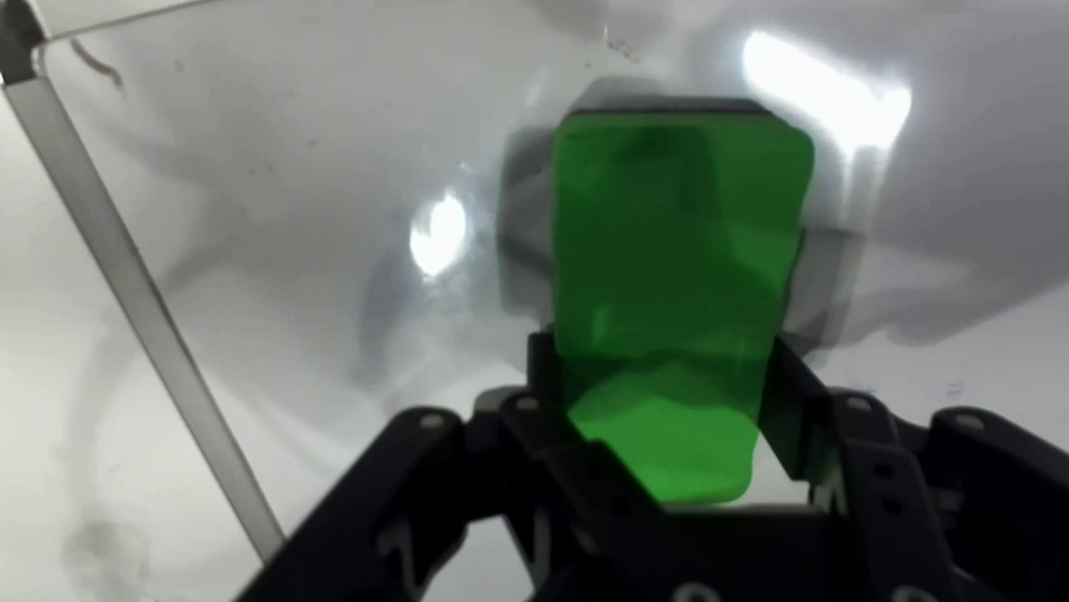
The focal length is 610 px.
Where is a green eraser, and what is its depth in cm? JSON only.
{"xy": [681, 251], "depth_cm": 13.7}
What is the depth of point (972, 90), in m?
0.14
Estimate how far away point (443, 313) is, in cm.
18.0
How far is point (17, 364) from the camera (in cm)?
20.7
